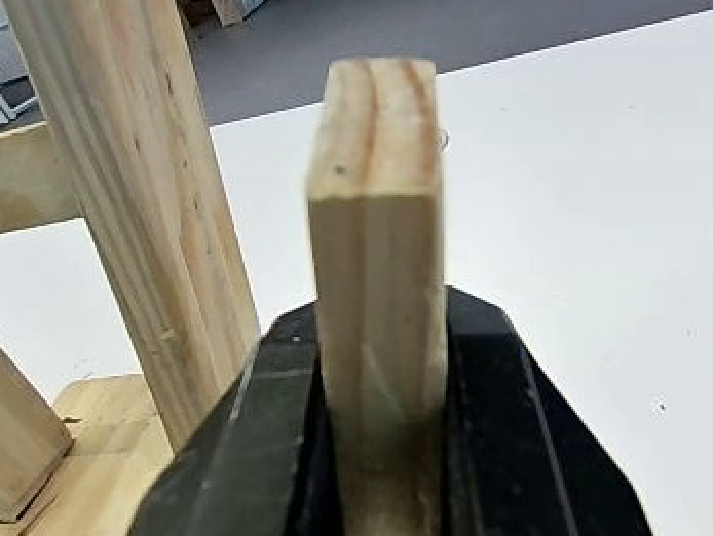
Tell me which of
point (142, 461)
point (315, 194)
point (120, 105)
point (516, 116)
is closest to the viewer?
point (315, 194)

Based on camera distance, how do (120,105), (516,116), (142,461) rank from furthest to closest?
(516,116) > (142,461) > (120,105)

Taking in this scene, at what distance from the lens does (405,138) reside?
0.210 feet

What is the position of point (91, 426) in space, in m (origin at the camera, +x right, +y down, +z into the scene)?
(-0.105, 0.063, 0.251)

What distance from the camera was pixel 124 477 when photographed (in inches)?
8.62

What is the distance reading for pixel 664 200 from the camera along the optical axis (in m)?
0.265

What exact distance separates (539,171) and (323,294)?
28.4cm

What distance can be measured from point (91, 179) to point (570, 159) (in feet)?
0.821

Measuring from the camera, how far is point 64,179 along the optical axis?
0.531ft

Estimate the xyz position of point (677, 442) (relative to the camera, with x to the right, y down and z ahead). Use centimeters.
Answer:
(9.3, 5.1, 17.8)

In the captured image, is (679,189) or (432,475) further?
(679,189)

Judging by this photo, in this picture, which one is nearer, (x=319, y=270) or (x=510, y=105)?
(x=319, y=270)

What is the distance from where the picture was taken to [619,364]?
207 mm

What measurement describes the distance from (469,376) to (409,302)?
13 millimetres

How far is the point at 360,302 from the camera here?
6.1 centimetres

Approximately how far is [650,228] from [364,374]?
227mm

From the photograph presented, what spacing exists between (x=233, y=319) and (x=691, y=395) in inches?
5.50

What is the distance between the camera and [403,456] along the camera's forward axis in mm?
70

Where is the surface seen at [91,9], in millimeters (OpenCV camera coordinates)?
(-51, -50, 124)

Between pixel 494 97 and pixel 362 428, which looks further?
pixel 494 97

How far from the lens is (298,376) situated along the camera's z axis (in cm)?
7.1

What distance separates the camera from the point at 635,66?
1.215 ft

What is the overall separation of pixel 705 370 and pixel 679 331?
0.019 m
